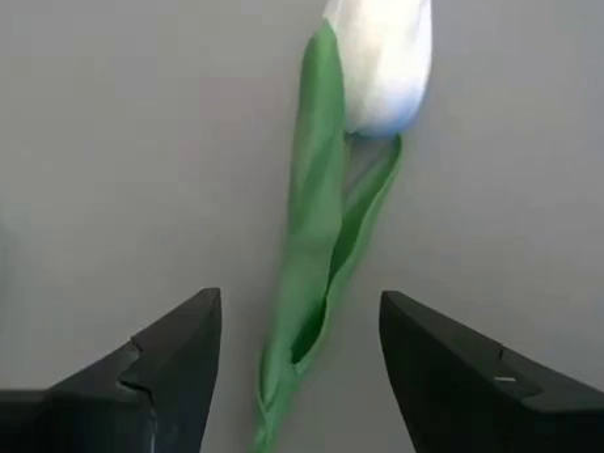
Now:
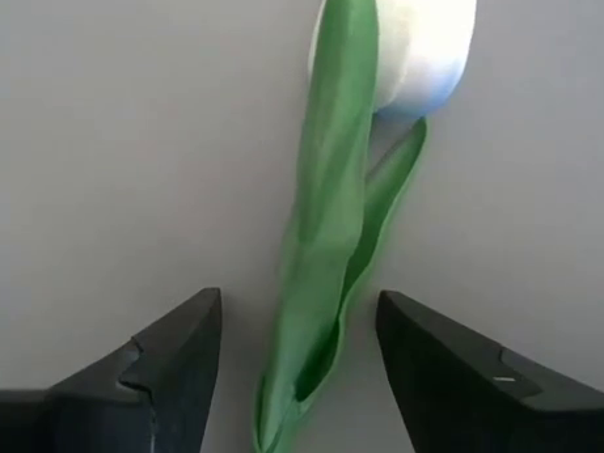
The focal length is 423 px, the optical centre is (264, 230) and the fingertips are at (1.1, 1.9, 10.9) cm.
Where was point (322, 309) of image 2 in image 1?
[312, 288]
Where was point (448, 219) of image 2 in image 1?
[423, 221]
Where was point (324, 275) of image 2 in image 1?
[311, 262]
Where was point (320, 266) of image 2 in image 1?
[307, 254]
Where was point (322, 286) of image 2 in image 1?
[311, 271]
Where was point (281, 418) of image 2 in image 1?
[279, 377]
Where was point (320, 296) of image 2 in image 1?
[313, 280]
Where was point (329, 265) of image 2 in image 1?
[315, 253]
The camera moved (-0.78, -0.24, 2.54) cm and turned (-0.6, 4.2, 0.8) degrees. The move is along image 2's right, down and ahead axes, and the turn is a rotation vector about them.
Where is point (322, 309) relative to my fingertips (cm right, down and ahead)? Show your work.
In image 1: (312, 288)
Lens distortion: small
Without the rotation = (312, 288) rotated by (0.6, -4.2, -0.8) degrees = (282, 283)
Shift in x = 282 - 322 = -40 px
Pixels from centre = 282 - 264 = 18 px
Depth = (focal length * move right - pixels from centre * move ahead) / shift = (423 * (-0.78) - 18 * 2.54) / (-40) = (-329.94 - 45.72) / (-40) = -375.66 / (-40) = 9.4 cm
Right of the camera = (x - centre x) * depth / focal length = (322 - 264) * 9.4 / 423 = 1.3 cm
Down from the camera = (y - centre y) * depth / focal length = (309 - 230) * 9.4 / 423 = 1.8 cm
Offset = (right, down, depth) - fingertips = (1.3, 1.8, 9.4) - (1.1, 1.9, 10.9) = (0.2, -0.1, -1.5) cm
Between the fingers? yes
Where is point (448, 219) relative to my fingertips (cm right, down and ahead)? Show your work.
In image 1: (423, 221)
Lens distortion: small
Without the rotation = (423, 221) rotated by (0.6, -4.2, -0.8) degrees = (388, 215)
Shift in x = 388 - 448 = -60 px
Pixels from centre = 388 - 264 = 124 px
Depth = (focal length * move right - pixels from centre * move ahead) / shift = (423 * (-0.78) - 124 * 2.54) / (-60) = (-329.94 - 314.96) / (-60) = -644.9 / (-60) = 10.7 cm
Right of the camera = (x - centre x) * depth / focal length = (448 - 264) * 10.7 / 423 = 4.7 cm
Down from the camera = (y - centre y) * depth / focal length = (219 - 230) * 10.7 / 423 = -0.3 cm
Offset = (right, down, depth) - fingertips = (4.7, -0.3, 10.7) - (1.1, 1.9, 10.9) = (3.6, -2.2, -0.2) cm
Between the fingers? no
